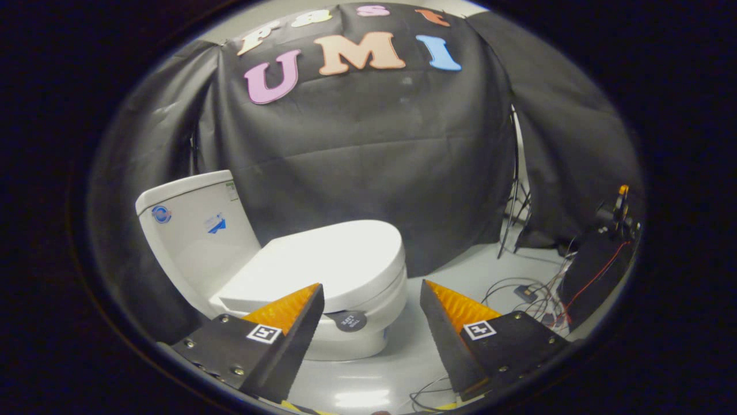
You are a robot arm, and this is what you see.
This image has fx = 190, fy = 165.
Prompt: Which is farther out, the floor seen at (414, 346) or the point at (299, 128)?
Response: point at (299, 128)

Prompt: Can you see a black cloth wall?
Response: Yes.

